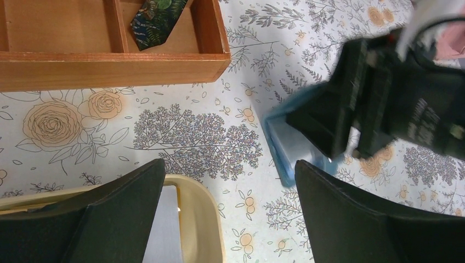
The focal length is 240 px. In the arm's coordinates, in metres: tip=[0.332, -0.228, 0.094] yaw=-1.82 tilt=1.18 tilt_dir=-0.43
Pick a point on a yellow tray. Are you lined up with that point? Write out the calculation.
Yellow tray: pixel (202, 245)
Going straight down, the gripper lands at: (194, 175)
Gap right in the image ≈ 0.007 m
Gap up in the image ≈ -0.061 m
Image right, in the arm's axes = (cos(yaw), sin(yaw)) = (cos(-1.82), sin(-1.82)) = (-0.247, -0.969)
Image up, in the arm's axes = (-sin(yaw), cos(yaw)) = (0.969, -0.247)
Move = gap right × image right + gap up × image up = 0.007 × (-0.247, -0.969) + (-0.061) × (0.969, -0.247) = (-0.061, 0.008) m
New position = tip + move = (0.332, -0.228) + (-0.061, 0.008) = (0.271, -0.220) m
Length of the move = √((-0.061)² + 0.008²) = 0.062 m
Lined up (within 0.02 m)? 0.062 ≥ 0.02, so no
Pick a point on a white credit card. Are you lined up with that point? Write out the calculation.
White credit card: pixel (163, 251)
Going straight down, the gripper lands at: (194, 175)
Gap right in the image ≈ -0.025 m
Gap up in the image ≈ -0.064 m
Image right, in the arm's axes = (cos(yaw), sin(yaw)) = (cos(-1.82), sin(-1.82)) = (-0.247, -0.969)
Image up, in the arm's axes = (-sin(yaw), cos(yaw)) = (0.969, -0.247)
Move = gap right × image right + gap up × image up = -0.025 × (-0.247, -0.969) + (-0.064) × (0.969, -0.247) = (-0.056, 0.040) m
New position = tip + move = (0.332, -0.228) + (-0.056, 0.040) = (0.276, -0.188) m
Length of the move = √((-0.056)² + 0.040²) = 0.069 m
Lined up (within 0.02 m)? 0.069 ≥ 0.02, so no
